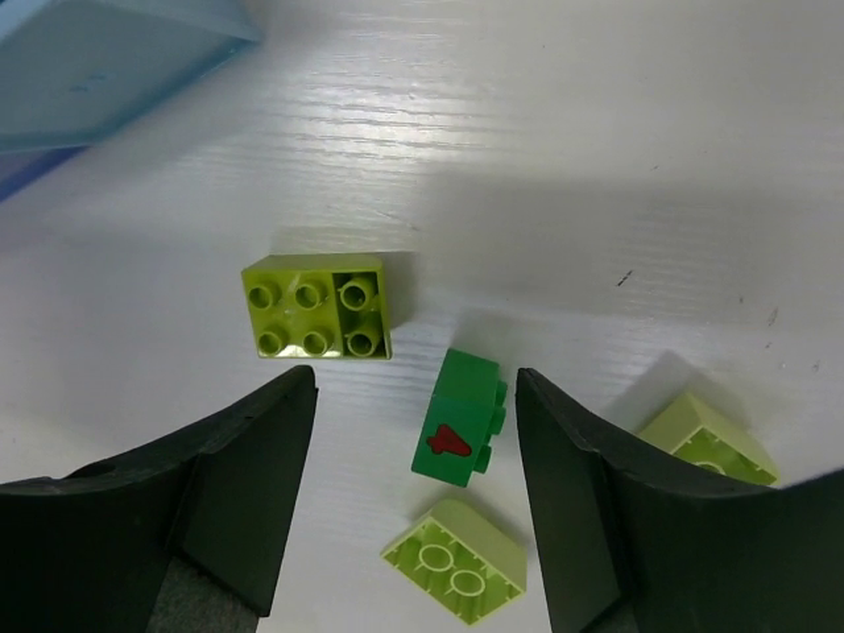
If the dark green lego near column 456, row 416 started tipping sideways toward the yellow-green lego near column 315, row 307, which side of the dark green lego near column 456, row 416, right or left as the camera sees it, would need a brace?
left
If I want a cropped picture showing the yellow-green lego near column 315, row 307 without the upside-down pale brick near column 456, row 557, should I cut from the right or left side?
right
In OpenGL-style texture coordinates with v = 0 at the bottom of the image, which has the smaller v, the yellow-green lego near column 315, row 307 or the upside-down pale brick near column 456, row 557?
the upside-down pale brick
